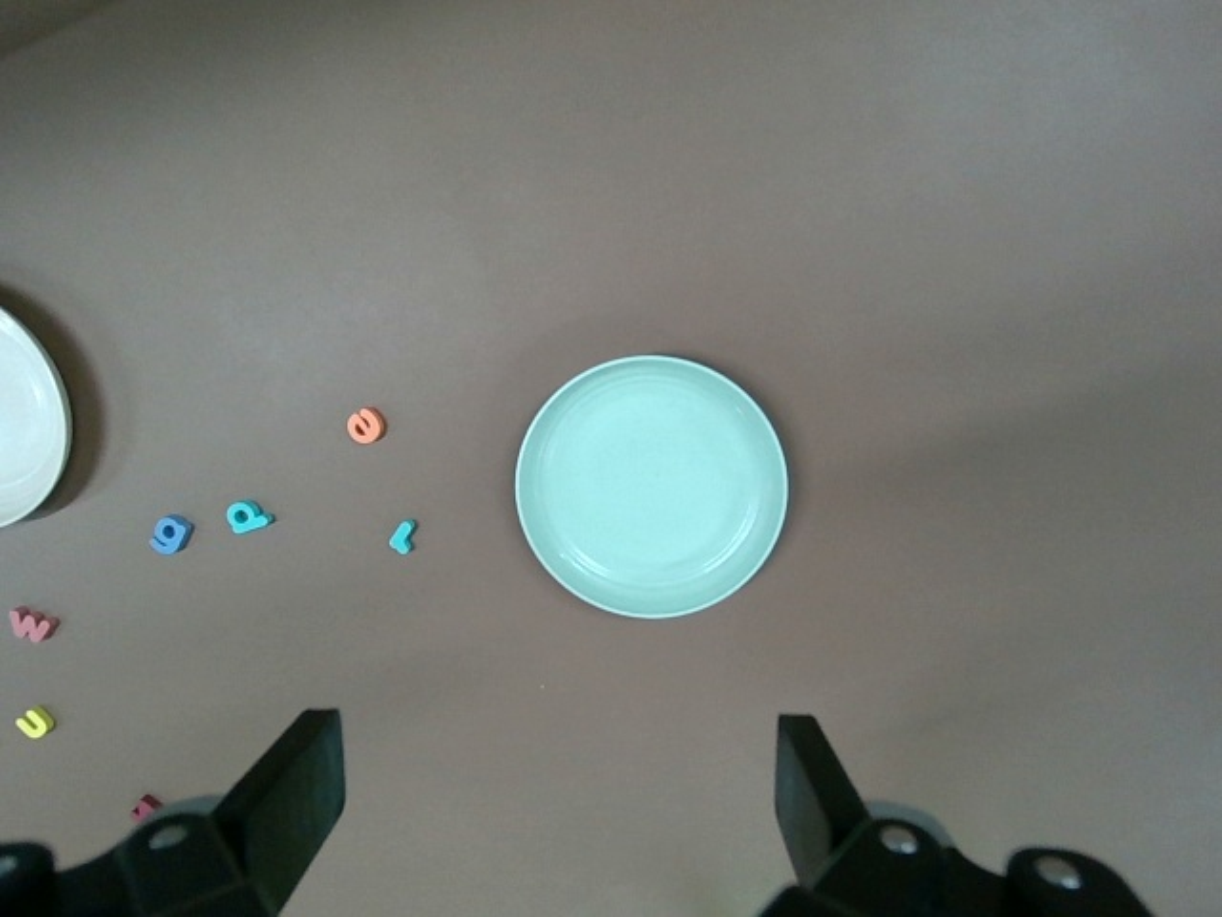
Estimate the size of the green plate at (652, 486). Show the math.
Real span: about 20.0 cm
Edges: (557, 392), (747, 582)
Apparent span = sqrt((747 - 557)^2 + (582 - 392)^2) = 269 px
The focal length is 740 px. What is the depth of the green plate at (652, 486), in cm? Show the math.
Depth = focal length * real span / apparent span = 740 * 20.0 / 269 = 55.0 cm
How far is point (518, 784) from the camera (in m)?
0.64
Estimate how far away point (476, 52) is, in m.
0.51
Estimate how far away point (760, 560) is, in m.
0.55
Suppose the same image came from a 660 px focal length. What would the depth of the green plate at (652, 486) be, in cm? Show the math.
Depth = focal length * real span / apparent span = 660 * 20.0 / 269 = 49.1 cm
